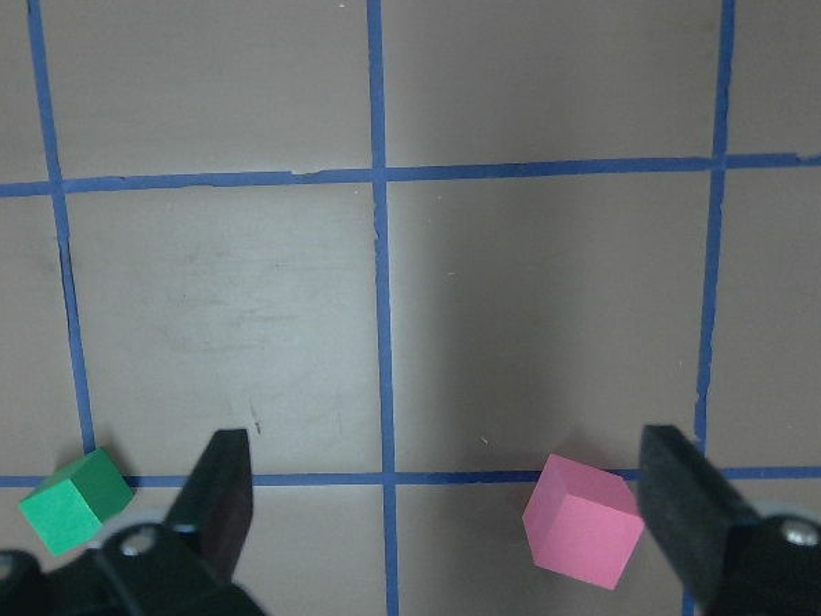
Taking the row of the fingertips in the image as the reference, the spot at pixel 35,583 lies below it.
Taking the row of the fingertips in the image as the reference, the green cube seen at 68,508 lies below it.
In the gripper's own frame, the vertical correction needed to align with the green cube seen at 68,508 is 187mm down.
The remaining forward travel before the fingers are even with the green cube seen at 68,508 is 272mm.
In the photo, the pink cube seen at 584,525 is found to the right of the gripper.
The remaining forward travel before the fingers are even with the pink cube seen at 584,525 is 256mm.
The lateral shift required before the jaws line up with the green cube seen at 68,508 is 257mm to the left.
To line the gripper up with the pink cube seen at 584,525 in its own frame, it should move 112mm to the right and 185mm down.
